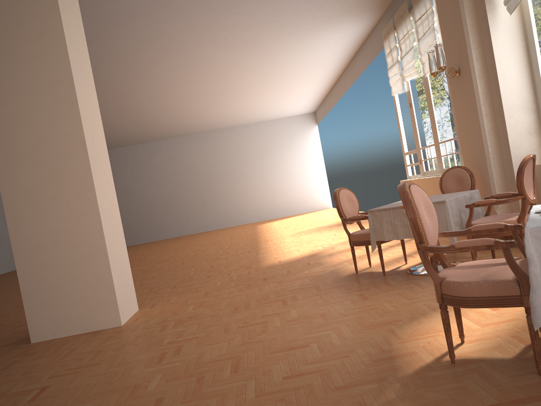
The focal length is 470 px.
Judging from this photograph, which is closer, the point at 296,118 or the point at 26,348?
the point at 26,348

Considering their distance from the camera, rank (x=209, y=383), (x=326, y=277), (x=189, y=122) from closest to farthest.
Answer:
(x=209, y=383)
(x=326, y=277)
(x=189, y=122)

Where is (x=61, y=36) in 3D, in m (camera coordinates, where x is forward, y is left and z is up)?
(4.50, 2.01, 1.65)

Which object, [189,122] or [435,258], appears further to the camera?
[189,122]

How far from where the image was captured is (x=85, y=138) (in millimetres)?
4550

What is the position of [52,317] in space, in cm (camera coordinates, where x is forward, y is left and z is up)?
(456, 213, -106)

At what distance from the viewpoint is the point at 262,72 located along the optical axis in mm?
11583

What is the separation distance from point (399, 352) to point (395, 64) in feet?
22.6

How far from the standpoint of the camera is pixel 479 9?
479cm

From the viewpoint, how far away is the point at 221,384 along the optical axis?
263 cm

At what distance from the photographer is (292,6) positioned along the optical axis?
25.5ft

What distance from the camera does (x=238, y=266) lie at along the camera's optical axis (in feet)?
23.8

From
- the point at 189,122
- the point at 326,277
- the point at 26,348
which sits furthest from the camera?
the point at 189,122

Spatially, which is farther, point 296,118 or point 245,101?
point 296,118

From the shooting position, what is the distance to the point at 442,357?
2434 mm

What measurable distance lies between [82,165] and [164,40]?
14.8ft

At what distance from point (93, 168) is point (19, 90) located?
100cm

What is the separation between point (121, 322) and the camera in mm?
4584

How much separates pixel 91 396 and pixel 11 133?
2875mm

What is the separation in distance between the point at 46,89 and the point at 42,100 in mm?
109

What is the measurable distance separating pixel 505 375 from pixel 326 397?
81cm

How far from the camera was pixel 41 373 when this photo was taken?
3483 mm

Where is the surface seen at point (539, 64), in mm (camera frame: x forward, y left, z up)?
(4584, -2629, 1408)
